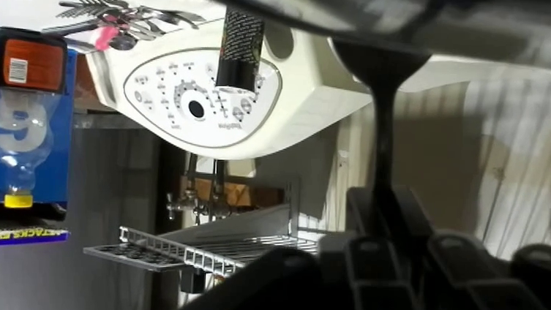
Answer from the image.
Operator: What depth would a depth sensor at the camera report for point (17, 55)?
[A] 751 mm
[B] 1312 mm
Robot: [A] 751 mm
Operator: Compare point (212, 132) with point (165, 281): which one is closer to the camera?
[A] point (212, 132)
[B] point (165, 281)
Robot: [A] point (212, 132)
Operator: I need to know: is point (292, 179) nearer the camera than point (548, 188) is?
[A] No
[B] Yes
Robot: [A] No
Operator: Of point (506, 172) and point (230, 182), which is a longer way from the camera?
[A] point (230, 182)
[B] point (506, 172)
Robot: [A] point (230, 182)
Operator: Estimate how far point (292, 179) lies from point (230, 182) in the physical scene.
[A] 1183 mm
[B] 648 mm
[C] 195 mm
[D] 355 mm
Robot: [C] 195 mm
